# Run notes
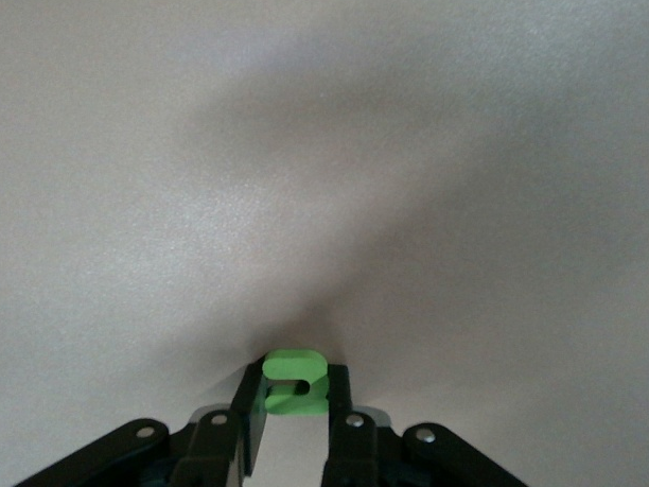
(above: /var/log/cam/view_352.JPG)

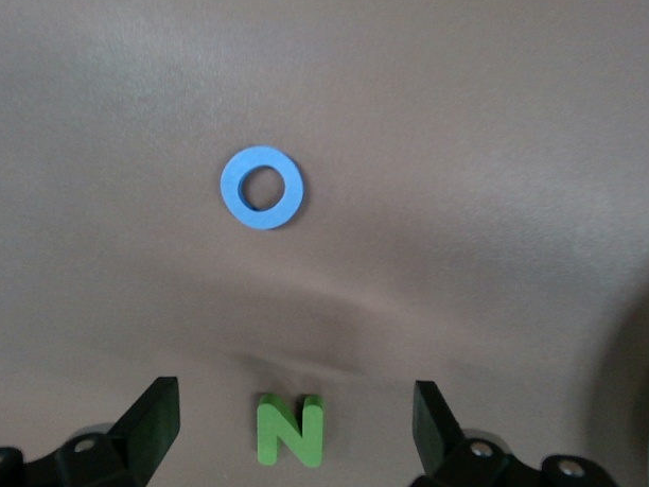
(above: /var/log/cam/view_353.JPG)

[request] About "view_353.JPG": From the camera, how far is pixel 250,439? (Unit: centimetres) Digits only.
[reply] 19.5
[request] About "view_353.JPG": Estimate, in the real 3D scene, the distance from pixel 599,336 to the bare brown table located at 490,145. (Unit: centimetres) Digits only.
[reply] 9.8
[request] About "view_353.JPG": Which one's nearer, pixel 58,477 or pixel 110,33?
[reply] pixel 58,477
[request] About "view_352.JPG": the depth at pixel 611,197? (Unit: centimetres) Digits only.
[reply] 14.4
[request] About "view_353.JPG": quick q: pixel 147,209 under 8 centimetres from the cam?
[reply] no
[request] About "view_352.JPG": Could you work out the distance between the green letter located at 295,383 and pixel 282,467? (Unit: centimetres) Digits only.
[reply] 3.7
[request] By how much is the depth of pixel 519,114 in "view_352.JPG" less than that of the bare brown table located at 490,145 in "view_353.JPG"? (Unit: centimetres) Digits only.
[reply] 2.8
